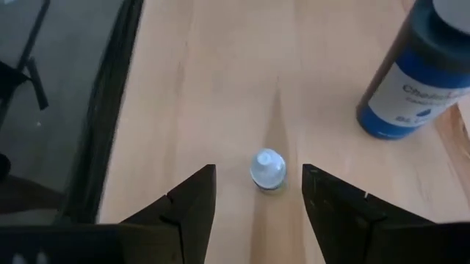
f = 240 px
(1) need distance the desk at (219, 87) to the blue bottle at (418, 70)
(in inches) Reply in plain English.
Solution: It's about 4.8 inches.
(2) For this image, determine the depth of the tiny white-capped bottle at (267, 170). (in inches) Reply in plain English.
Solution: The tiny white-capped bottle at (267, 170) sits about 4.2 inches away.
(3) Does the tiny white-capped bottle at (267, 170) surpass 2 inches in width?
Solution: No
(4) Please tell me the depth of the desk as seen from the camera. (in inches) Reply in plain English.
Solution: The depth is 7.0 inches.
